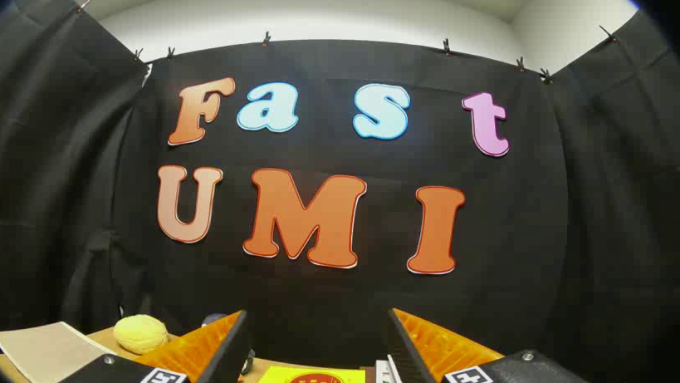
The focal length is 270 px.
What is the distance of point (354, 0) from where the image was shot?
1.047 meters

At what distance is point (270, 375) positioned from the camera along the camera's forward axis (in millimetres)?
486

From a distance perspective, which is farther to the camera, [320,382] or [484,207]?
[484,207]

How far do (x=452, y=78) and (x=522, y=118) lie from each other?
0.332 metres

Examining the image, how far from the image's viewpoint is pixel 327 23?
1.024 m

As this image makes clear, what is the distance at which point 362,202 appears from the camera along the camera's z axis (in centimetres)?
86.6

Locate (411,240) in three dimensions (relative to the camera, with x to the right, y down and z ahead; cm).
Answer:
(23.0, 17.7, 83.8)

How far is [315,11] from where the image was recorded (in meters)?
1.041

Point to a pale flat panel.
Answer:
[47,352]

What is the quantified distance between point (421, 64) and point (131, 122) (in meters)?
1.317

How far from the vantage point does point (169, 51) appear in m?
1.031

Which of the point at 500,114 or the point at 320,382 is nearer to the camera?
the point at 320,382

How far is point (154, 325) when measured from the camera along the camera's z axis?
1.767 feet

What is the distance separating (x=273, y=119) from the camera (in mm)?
929

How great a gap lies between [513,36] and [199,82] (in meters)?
1.595

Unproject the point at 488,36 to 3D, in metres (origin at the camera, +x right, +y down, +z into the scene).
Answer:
(0.753, -0.885, 0.991)

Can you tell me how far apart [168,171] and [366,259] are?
853 mm
